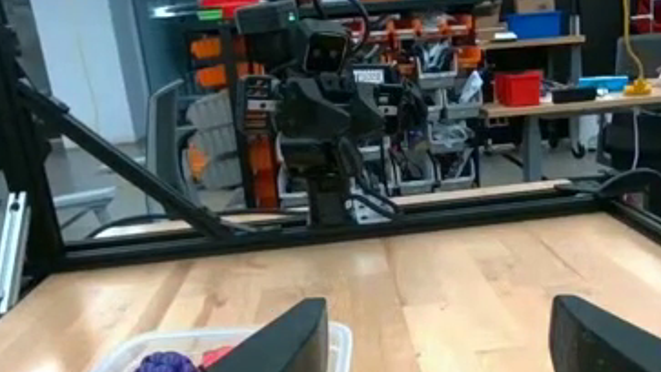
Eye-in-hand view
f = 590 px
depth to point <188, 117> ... 275.5 cm
